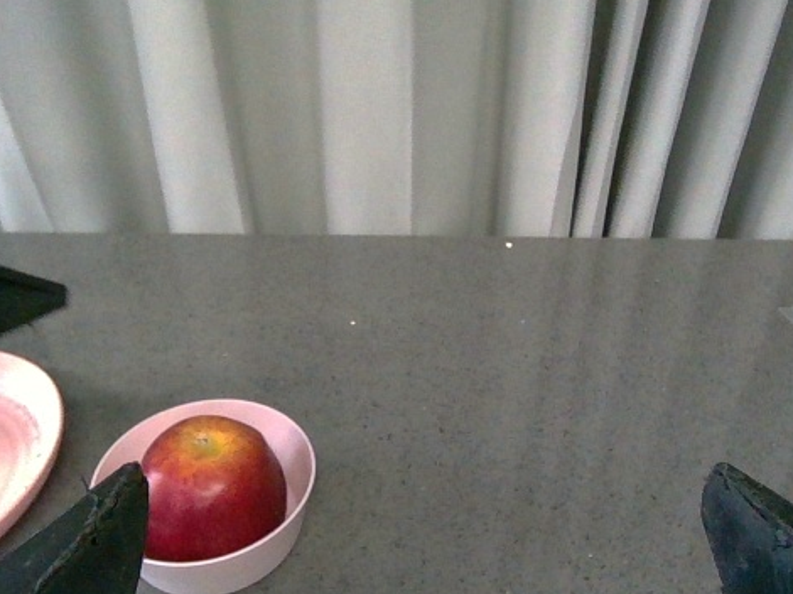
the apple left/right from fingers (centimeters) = left 8.1
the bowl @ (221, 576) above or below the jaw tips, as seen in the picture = below
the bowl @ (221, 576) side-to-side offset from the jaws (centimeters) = left 8.0
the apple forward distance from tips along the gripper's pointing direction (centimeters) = 16.7
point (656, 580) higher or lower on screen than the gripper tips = lower
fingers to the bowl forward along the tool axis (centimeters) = 14.5
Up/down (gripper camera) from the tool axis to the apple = down
